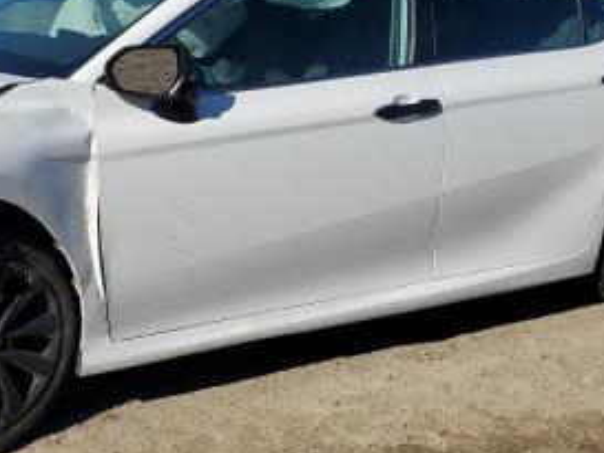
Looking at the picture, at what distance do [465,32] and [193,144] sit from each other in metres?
1.37

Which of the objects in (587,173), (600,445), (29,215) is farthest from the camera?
(587,173)

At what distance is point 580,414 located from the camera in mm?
4529

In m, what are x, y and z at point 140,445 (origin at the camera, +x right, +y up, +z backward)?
(-0.54, -0.73, -3.97)

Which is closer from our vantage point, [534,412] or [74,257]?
[74,257]

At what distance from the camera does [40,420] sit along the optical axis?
3.92m

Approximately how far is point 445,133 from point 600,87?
878mm

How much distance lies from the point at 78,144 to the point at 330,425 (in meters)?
1.35

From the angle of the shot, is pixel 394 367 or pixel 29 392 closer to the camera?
pixel 29 392

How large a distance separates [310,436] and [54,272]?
1075 millimetres

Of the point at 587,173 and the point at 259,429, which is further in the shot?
the point at 587,173

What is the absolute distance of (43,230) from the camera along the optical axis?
3.71 m

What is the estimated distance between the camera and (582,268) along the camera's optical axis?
17.3 feet

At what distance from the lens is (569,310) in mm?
5639

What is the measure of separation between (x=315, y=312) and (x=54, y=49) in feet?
4.35

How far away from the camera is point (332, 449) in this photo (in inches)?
160

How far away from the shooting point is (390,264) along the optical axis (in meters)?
4.55

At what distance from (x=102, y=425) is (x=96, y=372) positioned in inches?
11.2

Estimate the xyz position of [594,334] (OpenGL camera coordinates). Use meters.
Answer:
(1.24, -0.46, -5.33)

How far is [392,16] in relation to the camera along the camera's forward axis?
458 cm

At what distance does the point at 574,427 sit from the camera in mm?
4413

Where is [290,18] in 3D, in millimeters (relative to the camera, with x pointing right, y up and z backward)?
(-41, 750, -4333)

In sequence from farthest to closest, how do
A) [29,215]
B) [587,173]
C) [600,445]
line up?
[587,173], [600,445], [29,215]
